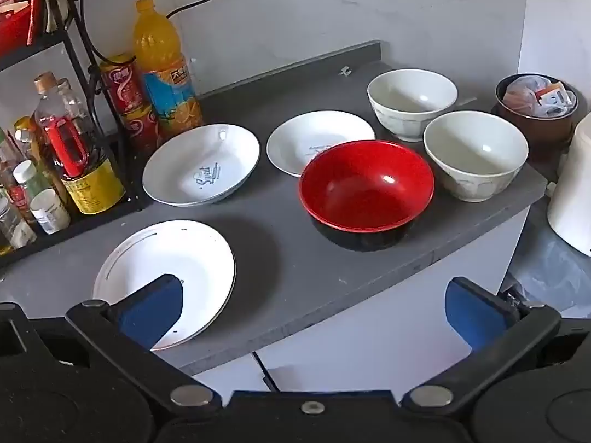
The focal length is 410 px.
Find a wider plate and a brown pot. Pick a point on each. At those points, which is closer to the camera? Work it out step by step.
Wider plate: at (202, 163), depth ≈ 68.9 cm
Brown pot: at (546, 137), depth ≈ 89.7 cm
Comparison: 68.9 < 89.7
Closer to the camera: wider plate
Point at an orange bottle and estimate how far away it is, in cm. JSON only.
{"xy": [163, 70], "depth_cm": 63.7}
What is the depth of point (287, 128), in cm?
69.5
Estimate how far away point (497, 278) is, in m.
0.708
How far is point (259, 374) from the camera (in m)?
0.521
